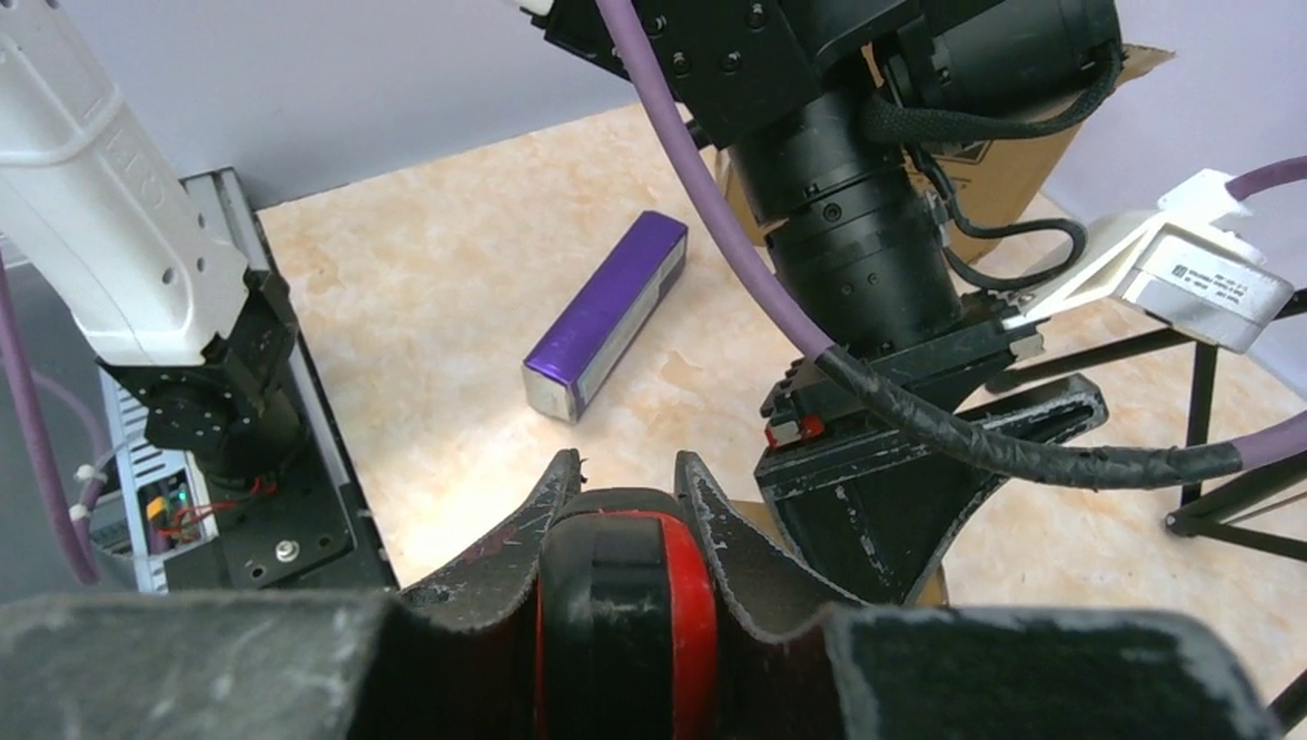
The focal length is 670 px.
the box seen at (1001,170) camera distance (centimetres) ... 51.6
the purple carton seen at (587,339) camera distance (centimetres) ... 47.1
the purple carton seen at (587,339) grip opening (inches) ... 2.2
